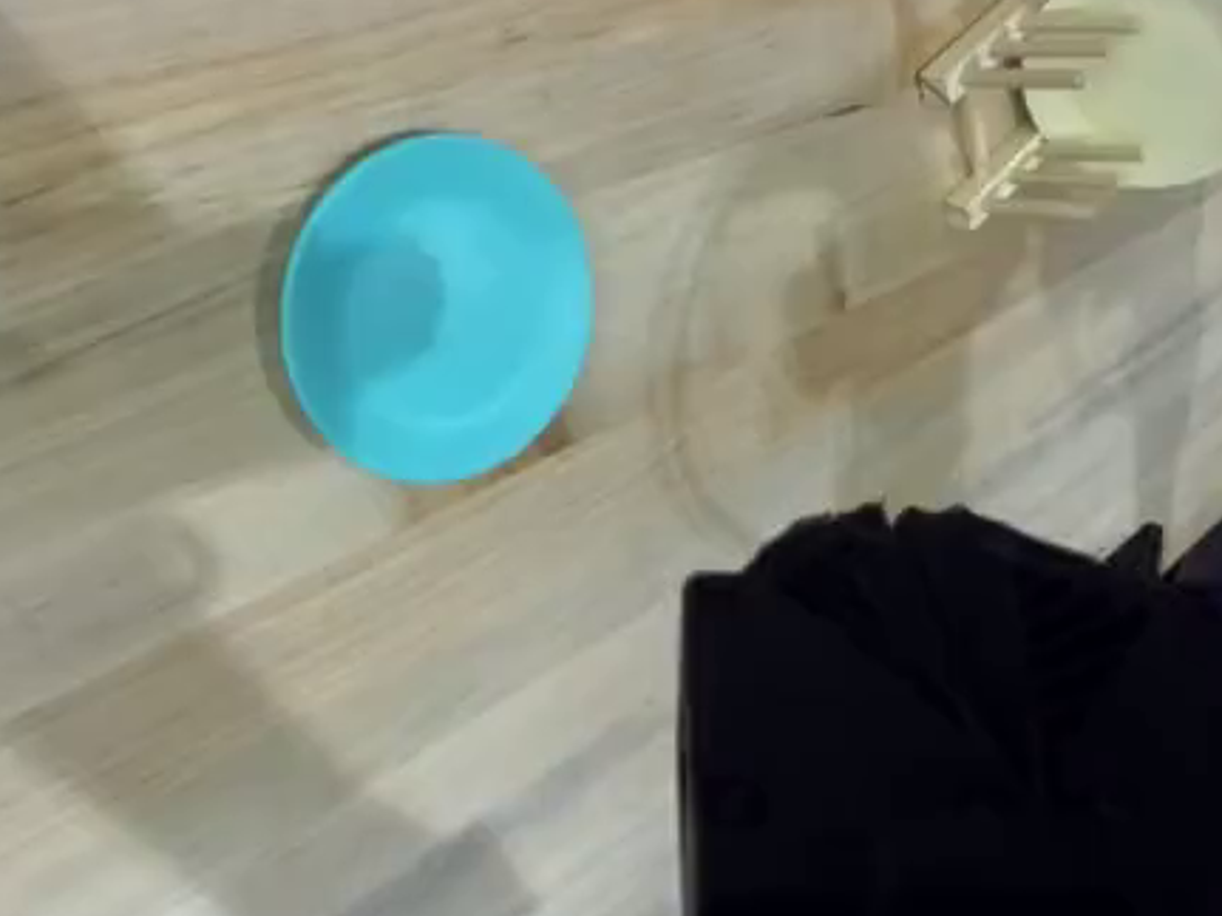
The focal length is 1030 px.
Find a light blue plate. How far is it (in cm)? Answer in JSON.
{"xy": [440, 287], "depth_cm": 34.0}
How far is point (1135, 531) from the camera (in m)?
0.791
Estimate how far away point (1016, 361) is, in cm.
60.7
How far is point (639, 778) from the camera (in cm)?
48.2
